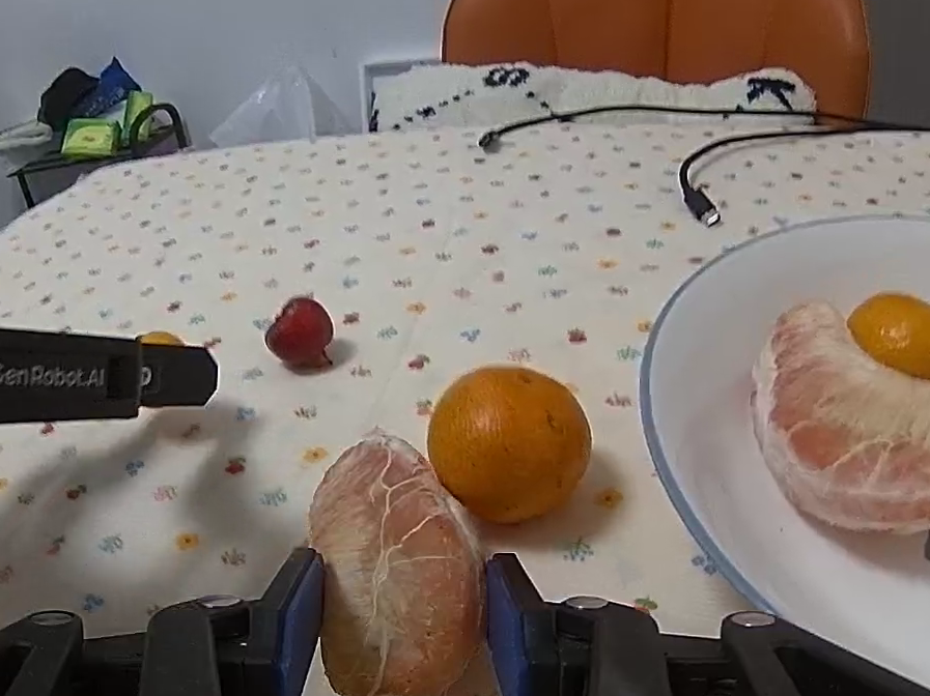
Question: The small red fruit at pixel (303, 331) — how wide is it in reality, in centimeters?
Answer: About 2.3 cm

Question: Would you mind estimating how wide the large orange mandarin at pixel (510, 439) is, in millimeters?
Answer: About 40 mm

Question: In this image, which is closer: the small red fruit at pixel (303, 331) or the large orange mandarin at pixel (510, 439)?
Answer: The large orange mandarin

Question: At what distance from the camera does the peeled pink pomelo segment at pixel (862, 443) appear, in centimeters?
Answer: About 15.4 cm

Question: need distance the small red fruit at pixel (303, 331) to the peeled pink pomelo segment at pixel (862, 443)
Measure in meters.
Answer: About 0.182 m

